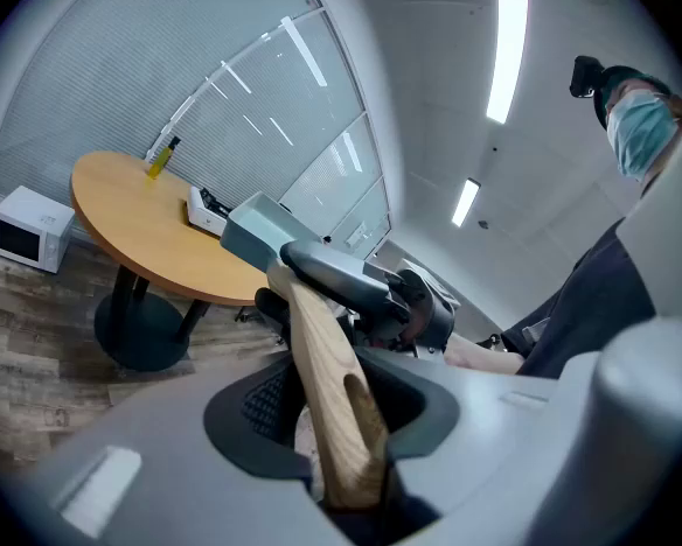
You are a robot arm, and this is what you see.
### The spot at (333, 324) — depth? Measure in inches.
4.0 in

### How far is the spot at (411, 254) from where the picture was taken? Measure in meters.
3.928 m

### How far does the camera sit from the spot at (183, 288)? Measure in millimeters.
277 mm

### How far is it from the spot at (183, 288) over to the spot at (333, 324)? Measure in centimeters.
35.2 cm

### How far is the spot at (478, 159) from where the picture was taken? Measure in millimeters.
1789 mm

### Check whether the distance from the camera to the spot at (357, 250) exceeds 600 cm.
no

